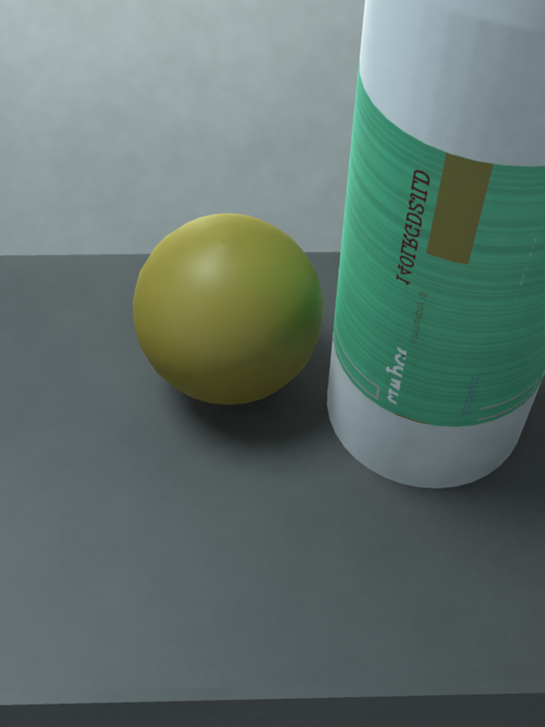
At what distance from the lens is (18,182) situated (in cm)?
103.7

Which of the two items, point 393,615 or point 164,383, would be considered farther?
point 164,383

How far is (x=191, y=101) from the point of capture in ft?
3.258

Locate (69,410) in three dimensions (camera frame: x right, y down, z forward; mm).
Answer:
(-78, 18, 358)

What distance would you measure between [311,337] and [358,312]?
0.137 ft

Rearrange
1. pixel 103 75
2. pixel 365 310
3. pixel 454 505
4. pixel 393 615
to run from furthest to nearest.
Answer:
pixel 103 75 > pixel 454 505 > pixel 393 615 > pixel 365 310

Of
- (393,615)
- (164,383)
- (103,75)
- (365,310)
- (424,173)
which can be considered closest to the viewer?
(424,173)

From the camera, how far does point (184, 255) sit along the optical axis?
1.040ft

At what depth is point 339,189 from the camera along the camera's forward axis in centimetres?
113.0

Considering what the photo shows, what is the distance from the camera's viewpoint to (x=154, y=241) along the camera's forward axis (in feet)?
3.749

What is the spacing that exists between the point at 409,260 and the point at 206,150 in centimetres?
82.7

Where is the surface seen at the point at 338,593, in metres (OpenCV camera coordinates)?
(0.022, 0.078, 0.313)

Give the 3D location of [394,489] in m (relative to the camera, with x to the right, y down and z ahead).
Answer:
(0.045, 0.046, 0.338)

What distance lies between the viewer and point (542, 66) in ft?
0.654

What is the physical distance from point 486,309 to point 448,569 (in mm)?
104

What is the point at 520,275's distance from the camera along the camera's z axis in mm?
251

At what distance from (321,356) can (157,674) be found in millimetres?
142

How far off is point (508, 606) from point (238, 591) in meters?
0.091

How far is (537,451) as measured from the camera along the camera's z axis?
0.349m

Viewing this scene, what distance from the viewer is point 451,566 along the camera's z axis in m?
0.320

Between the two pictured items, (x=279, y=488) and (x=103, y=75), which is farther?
(x=103, y=75)

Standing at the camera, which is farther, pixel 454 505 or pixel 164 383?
pixel 164 383

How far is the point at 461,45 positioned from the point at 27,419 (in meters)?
0.224
